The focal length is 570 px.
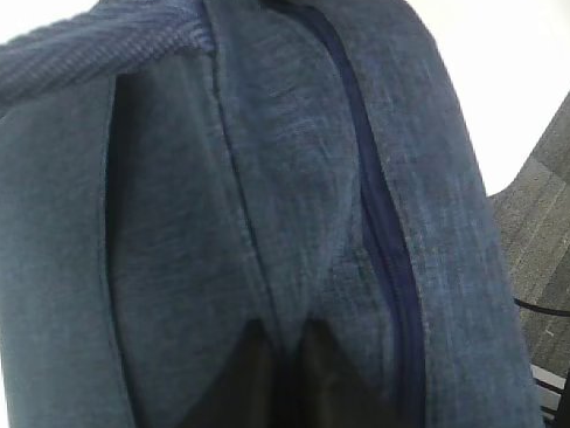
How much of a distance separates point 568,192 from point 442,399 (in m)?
1.895

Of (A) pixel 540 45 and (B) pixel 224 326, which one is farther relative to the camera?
(A) pixel 540 45

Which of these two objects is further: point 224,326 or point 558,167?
point 558,167

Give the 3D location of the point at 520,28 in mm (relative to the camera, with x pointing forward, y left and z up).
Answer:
(514, -209, 165)

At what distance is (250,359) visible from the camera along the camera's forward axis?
0.321ft

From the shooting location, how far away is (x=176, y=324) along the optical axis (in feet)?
0.404

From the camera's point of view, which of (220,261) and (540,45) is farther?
(540,45)

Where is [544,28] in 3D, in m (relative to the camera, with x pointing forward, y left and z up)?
(0.521, -0.234, 0.167)

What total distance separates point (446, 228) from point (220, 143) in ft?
0.164

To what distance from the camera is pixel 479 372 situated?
0.116 metres

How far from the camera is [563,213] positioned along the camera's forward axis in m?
1.789

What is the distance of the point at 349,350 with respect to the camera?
0.368 ft

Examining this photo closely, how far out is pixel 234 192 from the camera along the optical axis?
4.39 inches

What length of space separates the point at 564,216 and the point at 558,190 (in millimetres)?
85

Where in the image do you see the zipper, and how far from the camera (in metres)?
(376, 227), 0.117 metres

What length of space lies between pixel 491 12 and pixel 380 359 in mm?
475

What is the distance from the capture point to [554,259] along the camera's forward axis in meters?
1.763

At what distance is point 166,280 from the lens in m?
0.124
